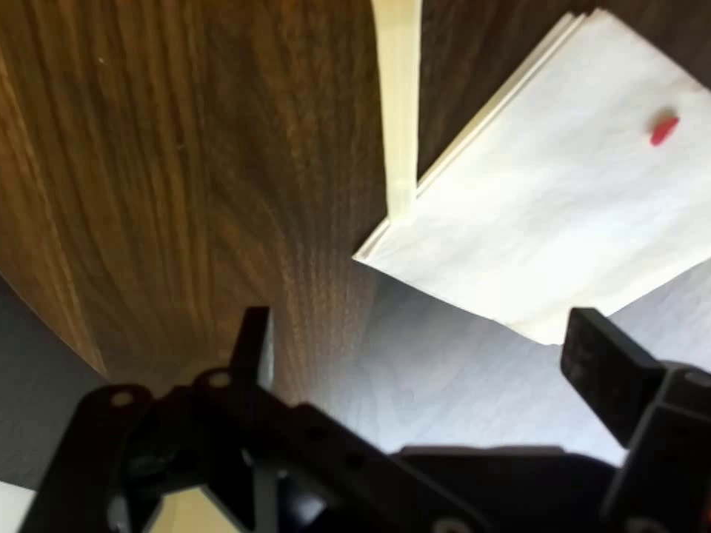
- The single red grain near column 663, row 131 or point column 347, row 245: which one is nearer the camera?
1. point column 347, row 245
2. the single red grain near column 663, row 131
- 2.
- which is nearer, point column 320, row 30 or point column 443, row 150
1. point column 443, row 150
2. point column 320, row 30
- 2.
- Which is further into the scene, point column 554, row 223 or point column 355, row 118?
1. point column 355, row 118
2. point column 554, row 223
- 2.
- Does point column 650, row 368 appear closer to the camera than point column 400, row 75 in this picture?
1. Yes
2. No
- 1.
- For the log: distance between point column 347, row 245 and the single red grain near column 663, row 131?
1. 7.7 centimetres
2. 11.7 centimetres
- 2.
